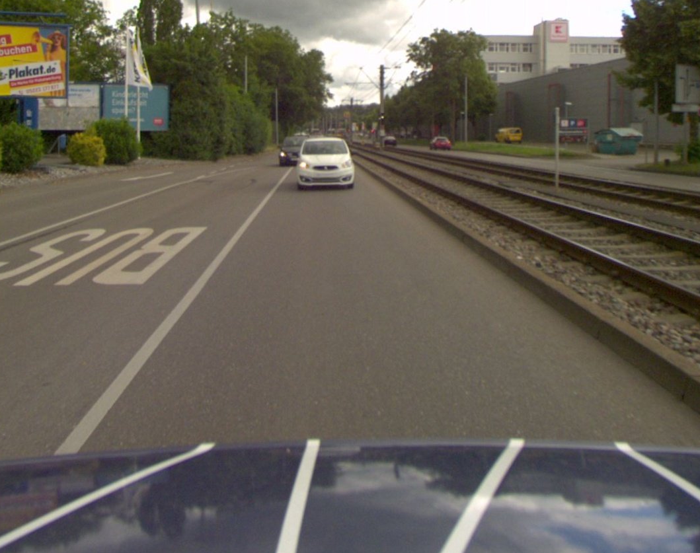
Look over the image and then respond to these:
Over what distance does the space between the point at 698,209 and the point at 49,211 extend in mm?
14086

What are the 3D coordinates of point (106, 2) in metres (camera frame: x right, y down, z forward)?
(-24.86, -27.20, 55.08)

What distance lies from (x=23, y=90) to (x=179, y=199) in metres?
9.45

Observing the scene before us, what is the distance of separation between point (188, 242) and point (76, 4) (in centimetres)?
5370

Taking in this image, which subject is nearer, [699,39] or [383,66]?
[699,39]

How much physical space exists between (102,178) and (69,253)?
49.1 feet

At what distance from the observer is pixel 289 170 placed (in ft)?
89.7

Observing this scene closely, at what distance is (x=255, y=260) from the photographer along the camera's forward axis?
8.21 meters

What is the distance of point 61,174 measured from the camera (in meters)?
20.6

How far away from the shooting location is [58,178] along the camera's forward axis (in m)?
19.6

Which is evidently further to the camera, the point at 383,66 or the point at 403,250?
the point at 383,66

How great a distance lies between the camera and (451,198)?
1342cm

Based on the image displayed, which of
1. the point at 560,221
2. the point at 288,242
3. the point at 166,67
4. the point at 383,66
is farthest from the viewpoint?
the point at 383,66

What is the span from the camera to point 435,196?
14778 mm

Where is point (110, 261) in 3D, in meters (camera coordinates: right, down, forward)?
(-3.34, -0.22, 8.28)

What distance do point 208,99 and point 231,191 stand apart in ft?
62.8

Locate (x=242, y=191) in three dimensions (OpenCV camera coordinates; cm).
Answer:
(-328, -257, 1784)

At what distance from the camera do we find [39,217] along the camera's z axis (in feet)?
40.5

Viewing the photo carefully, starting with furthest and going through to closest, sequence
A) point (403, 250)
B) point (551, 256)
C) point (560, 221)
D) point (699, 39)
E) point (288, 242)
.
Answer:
1. point (699, 39)
2. point (560, 221)
3. point (288, 242)
4. point (403, 250)
5. point (551, 256)

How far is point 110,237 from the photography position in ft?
33.3

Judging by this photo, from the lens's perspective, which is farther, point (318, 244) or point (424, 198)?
point (424, 198)

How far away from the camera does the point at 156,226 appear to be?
11.2 metres

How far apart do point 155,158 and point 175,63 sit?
5.66 metres
